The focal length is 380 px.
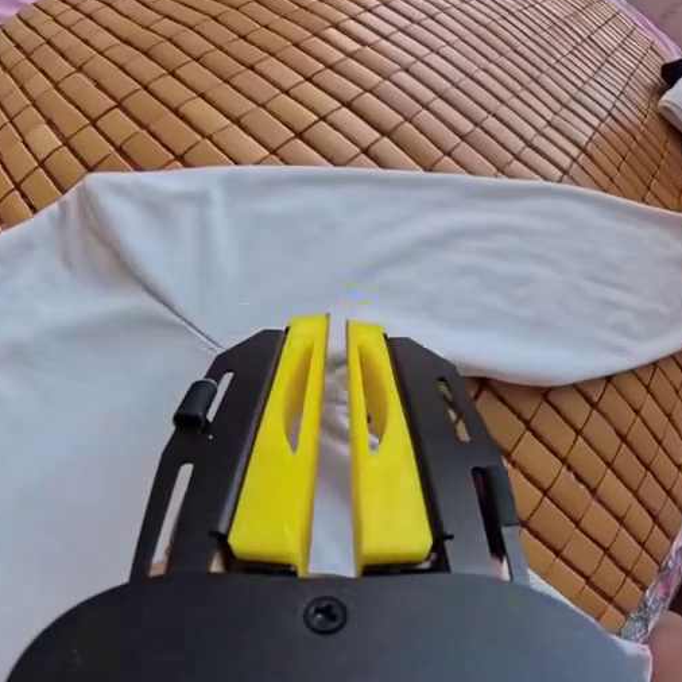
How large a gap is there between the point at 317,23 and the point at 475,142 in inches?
7.78

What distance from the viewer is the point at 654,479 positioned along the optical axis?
256 mm

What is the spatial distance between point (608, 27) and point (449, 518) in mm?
792

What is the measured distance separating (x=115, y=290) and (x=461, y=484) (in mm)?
214

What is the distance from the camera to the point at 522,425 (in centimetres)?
24.1

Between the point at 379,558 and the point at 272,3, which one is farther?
the point at 272,3

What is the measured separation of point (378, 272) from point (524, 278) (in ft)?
0.374

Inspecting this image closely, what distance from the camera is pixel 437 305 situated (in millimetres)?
242

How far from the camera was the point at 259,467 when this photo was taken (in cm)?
7.6

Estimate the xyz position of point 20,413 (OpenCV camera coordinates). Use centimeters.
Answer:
(-19.6, 4.7, 18.1)

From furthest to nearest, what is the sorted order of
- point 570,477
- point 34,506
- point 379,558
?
point 570,477 → point 34,506 → point 379,558

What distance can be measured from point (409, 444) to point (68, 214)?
0.858 feet

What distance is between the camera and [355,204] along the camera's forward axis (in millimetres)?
249

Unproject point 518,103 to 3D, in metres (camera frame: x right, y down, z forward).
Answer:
(0.178, -0.234, 0.307)

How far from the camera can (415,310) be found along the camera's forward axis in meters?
0.238

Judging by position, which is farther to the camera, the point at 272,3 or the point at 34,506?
the point at 272,3

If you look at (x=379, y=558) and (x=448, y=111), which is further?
(x=448, y=111)

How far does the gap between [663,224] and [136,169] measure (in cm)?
50.2

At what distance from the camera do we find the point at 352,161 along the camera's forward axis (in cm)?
25.9

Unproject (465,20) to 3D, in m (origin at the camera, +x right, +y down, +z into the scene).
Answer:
(0.147, -0.369, 0.329)

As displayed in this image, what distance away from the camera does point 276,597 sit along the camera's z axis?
50 mm

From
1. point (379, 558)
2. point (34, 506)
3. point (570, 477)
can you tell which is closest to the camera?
point (379, 558)

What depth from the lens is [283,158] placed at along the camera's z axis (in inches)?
9.86
